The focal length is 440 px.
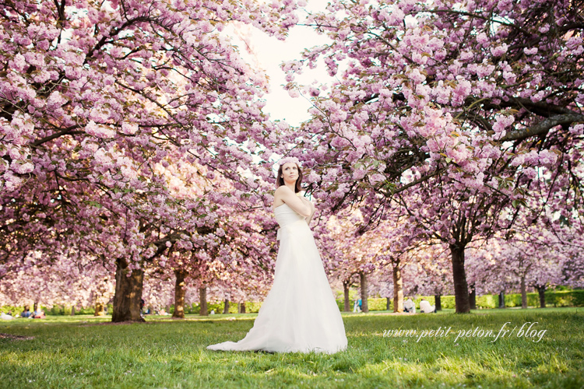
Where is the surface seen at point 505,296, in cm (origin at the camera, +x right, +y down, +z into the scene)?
(1889, 898, 3875)

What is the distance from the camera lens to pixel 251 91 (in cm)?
715

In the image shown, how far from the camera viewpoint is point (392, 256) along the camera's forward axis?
718 inches

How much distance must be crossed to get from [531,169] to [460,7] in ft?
11.2

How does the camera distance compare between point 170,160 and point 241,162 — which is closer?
point 241,162

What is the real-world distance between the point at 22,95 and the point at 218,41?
9.18 ft

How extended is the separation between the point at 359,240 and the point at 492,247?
7044 millimetres

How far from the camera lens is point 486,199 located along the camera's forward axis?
8.80m

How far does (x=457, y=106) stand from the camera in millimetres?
6371

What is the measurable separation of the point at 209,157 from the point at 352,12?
368 centimetres

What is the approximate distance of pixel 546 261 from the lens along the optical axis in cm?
2977

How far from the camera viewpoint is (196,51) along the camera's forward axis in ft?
22.2

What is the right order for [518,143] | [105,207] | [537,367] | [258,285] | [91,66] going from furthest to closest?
[258,285] → [105,207] → [518,143] → [91,66] → [537,367]

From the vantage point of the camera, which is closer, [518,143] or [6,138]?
[6,138]

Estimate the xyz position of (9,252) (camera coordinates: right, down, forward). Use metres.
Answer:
(-6.99, 1.44, 10.85)

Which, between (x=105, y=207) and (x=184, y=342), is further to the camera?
(x=105, y=207)

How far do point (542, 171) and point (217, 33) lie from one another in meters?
6.66

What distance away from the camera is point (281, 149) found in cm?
710

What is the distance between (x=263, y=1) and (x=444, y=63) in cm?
374

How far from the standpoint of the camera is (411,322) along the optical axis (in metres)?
11.1

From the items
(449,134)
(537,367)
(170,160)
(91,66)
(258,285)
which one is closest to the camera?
(537,367)

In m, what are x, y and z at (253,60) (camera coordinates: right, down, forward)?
(-1.02, -3.57, 11.66)

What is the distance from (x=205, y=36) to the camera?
6543 millimetres
